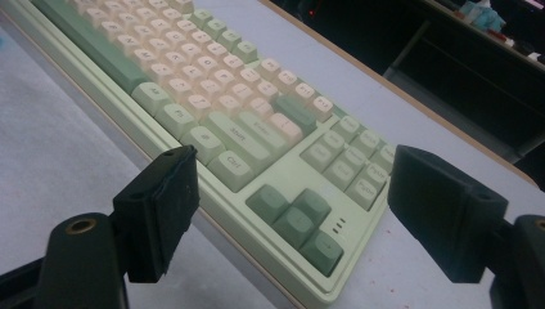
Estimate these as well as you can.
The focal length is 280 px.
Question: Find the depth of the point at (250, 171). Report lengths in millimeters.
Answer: The depth is 162 millimeters.

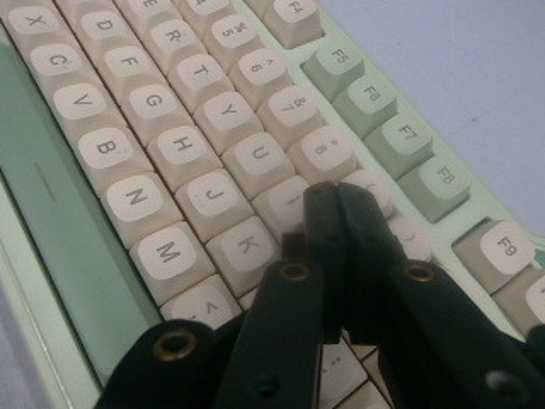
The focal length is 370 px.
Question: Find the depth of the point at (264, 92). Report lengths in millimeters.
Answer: The depth is 127 millimeters.

